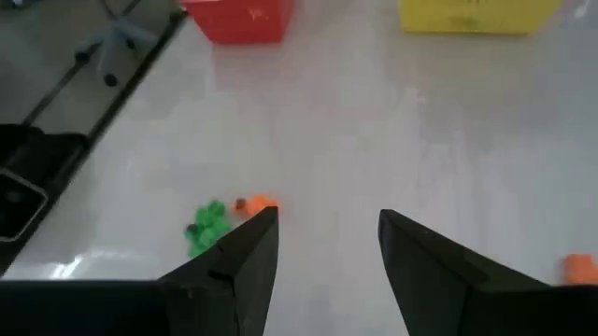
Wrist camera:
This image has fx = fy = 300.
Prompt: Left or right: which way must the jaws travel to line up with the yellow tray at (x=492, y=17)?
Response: right

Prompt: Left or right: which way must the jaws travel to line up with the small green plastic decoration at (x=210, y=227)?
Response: left

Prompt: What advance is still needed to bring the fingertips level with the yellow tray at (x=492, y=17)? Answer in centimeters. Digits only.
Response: 23.0

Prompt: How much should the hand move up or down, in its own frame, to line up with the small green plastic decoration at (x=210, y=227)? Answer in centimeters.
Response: down: 6.3

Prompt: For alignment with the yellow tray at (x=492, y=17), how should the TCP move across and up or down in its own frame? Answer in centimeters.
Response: right: 17.7, up: 9.2

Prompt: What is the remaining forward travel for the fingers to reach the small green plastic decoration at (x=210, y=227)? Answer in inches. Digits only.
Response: 3.8

